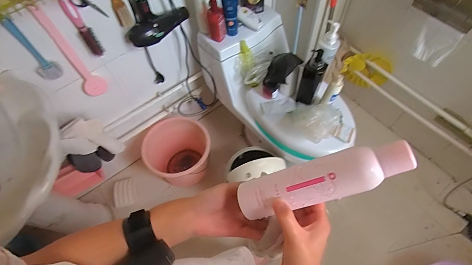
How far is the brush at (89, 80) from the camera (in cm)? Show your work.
Edges: (26, 6), (103, 93)
True size across the view: about 36.1 cm
Apparent size = sqrt((103 - 26)^2 + (93 - 6)^2) = 116 px
Focal length: about 270 px
Distance from the camera = focal length * true size / apparent size = 270 * 36.1 / 116 = 84.0 cm
